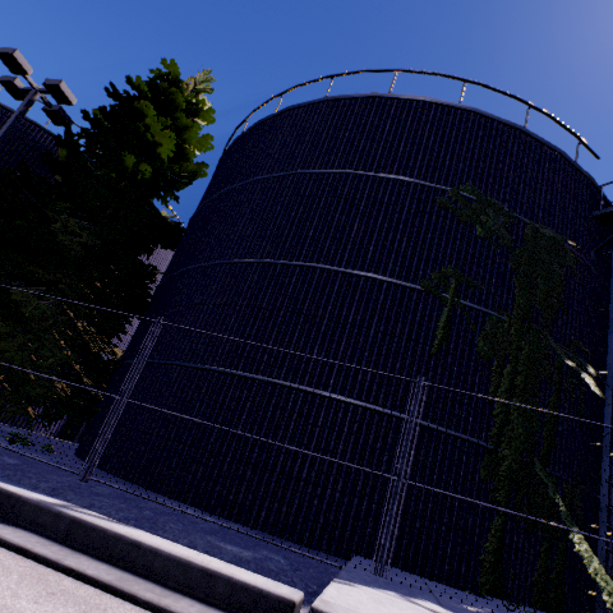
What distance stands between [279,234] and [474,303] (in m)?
5.30

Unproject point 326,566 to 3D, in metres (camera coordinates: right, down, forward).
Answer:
(0.30, 3.91, 5.79)

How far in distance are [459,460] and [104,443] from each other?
269 inches

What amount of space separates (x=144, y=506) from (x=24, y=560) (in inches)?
145

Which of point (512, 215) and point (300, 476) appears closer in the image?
point (300, 476)

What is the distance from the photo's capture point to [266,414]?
8647mm

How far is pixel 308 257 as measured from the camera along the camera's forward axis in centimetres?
1047

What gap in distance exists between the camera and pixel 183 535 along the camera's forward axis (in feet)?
15.9

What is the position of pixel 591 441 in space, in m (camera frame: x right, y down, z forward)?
(7.32, 3.46, 9.98)

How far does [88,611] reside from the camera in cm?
227

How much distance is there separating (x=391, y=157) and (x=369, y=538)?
374 inches

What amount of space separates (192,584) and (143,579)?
358 millimetres

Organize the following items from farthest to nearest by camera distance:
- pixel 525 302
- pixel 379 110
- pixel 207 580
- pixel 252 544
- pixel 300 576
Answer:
pixel 379 110 → pixel 525 302 → pixel 252 544 → pixel 300 576 → pixel 207 580

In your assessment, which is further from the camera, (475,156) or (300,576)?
(475,156)

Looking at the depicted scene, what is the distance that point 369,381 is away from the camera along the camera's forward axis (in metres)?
8.72

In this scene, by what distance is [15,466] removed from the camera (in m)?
6.17

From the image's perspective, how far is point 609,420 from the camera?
983 cm

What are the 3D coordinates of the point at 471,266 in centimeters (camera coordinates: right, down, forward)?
(410, -96, 1011)

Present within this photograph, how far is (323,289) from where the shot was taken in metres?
9.91

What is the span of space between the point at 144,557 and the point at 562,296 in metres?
11.3

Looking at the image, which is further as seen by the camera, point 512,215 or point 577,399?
point 512,215

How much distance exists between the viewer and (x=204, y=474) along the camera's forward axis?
8.36 metres

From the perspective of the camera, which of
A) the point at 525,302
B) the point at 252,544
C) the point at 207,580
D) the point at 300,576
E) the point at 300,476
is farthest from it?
the point at 525,302
